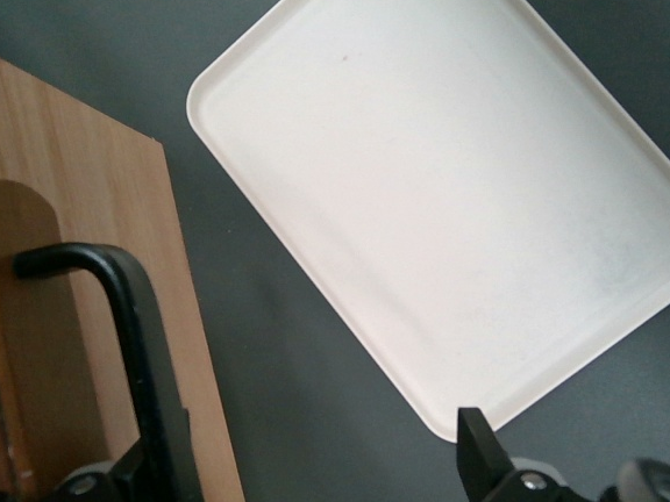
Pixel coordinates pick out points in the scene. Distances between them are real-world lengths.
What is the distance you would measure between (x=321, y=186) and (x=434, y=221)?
0.098 metres

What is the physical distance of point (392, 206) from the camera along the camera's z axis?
0.368 metres

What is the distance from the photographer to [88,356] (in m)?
0.151

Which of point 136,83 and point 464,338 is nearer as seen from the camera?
point 464,338

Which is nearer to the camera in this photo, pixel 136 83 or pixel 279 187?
pixel 279 187

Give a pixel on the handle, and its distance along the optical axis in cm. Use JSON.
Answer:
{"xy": [129, 320], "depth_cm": 11.6}

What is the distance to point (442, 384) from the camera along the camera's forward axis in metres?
0.360

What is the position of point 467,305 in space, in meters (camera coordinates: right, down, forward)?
(0.106, 0.044, 0.357)

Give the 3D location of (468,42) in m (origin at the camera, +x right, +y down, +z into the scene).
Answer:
(0.107, -0.168, 0.359)

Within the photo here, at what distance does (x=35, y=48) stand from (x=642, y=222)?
0.549m

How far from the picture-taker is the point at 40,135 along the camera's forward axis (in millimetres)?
169

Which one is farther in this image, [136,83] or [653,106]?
[136,83]

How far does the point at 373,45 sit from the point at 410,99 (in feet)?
0.178

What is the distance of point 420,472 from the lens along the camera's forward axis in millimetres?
364

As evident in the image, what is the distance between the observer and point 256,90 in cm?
38.9

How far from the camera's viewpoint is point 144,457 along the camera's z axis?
4.49 inches

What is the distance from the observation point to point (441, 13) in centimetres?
36.3

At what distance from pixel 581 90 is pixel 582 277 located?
0.146 meters
